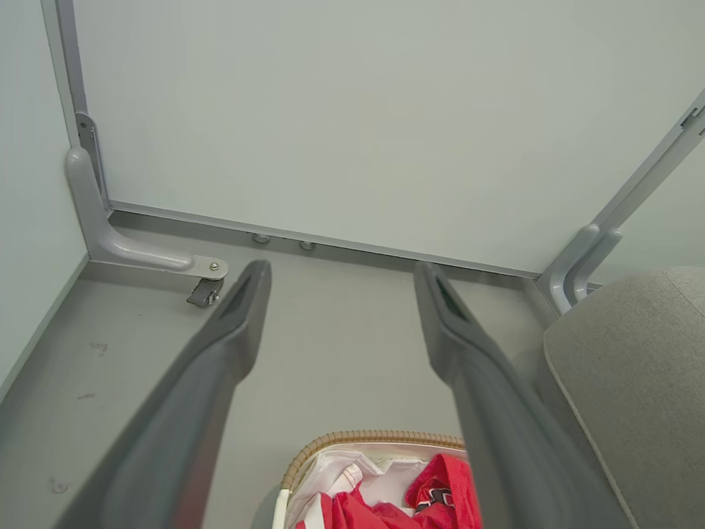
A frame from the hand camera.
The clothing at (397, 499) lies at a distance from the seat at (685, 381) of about 36 cm.
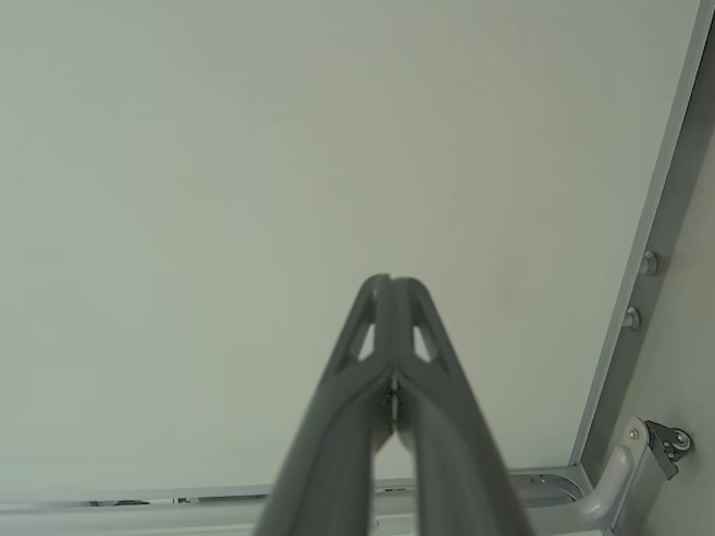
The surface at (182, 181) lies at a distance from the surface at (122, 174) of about 7 cm.
